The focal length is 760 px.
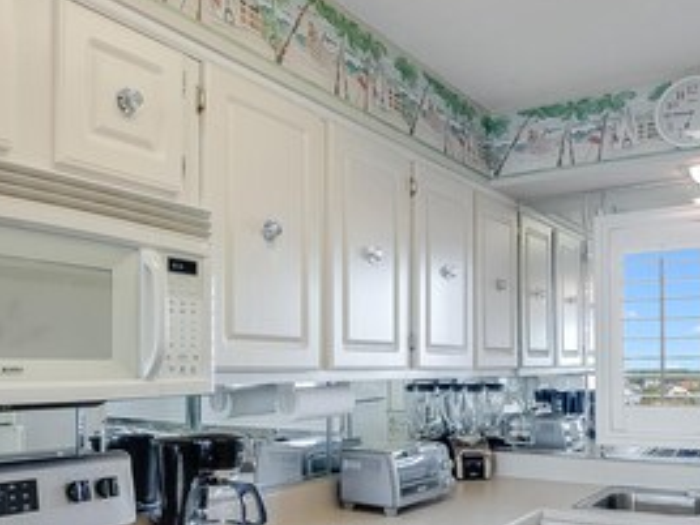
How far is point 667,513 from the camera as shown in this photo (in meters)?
2.72

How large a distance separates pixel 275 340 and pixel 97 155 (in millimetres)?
637

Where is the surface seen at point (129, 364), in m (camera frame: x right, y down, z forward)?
(-0.43, 0.20, 1.46)

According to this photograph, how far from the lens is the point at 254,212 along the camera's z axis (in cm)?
191

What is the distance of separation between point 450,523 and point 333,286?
804 mm

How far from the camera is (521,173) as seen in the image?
3284 mm

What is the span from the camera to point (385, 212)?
2.43 m

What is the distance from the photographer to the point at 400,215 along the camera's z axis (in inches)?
98.8

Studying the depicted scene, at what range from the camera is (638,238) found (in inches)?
121

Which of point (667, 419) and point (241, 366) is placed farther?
point (667, 419)

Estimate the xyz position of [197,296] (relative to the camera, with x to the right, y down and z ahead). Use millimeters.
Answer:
(-318, 77, 1595)

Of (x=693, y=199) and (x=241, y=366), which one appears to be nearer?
(x=241, y=366)

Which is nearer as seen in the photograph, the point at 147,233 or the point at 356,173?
the point at 147,233

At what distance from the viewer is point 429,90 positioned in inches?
117

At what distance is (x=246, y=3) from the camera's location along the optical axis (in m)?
2.13

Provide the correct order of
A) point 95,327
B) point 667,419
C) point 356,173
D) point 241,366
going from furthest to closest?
point 667,419 > point 356,173 > point 241,366 > point 95,327

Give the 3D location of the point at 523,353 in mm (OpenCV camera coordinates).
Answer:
(726, 392, 3177)

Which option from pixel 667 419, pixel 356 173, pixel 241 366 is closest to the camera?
pixel 241 366

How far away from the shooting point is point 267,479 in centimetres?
226

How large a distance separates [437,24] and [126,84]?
1.29 meters

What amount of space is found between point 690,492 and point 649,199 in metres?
1.26

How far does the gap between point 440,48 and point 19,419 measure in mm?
1882

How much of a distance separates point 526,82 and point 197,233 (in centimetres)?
186
